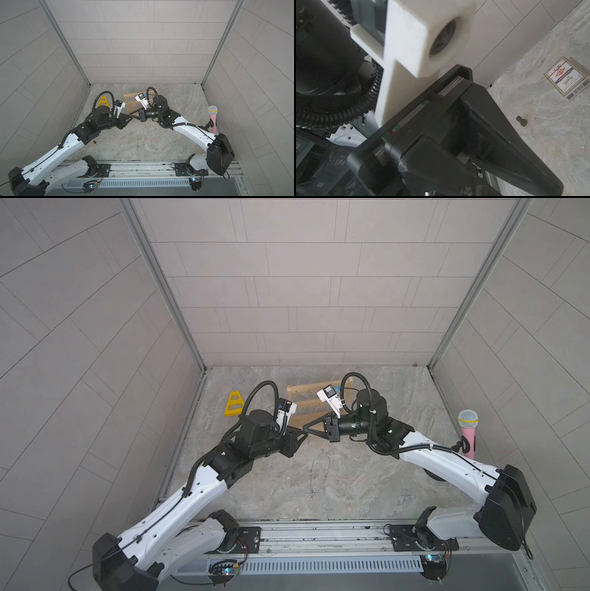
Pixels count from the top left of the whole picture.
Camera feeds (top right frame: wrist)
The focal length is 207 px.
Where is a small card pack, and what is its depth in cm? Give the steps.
Pixel: (567, 78)
Edges: (554, 64), (580, 91)
Apparent span = √((580 − 554)² + (91 − 64)²) = 37 px
Physical span ≈ 8.3 cm
Distance from the camera = focal length × physical span ÷ apparent span = 207 × 8.3 ÷ 37 = 46.4 cm
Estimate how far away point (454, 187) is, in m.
0.10
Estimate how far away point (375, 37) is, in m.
0.10
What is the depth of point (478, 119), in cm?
13.7
